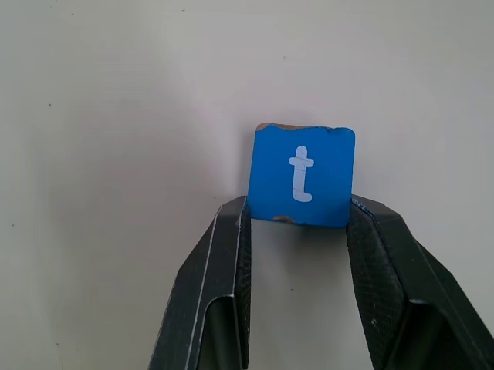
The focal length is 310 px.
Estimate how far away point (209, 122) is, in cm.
11.2
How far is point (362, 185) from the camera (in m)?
0.101
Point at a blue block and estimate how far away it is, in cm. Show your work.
Position in the image: (302, 165)
Edge pixels: (251, 171), (351, 178)
Apparent size = √((351 − 251)² + (178 − 171)²) = 100 px
Physical size ≈ 3.2 cm
Depth = focal length × physical size / apparent size = 310 × 3.2 / 100 = 9.9 cm
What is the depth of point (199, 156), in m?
0.110
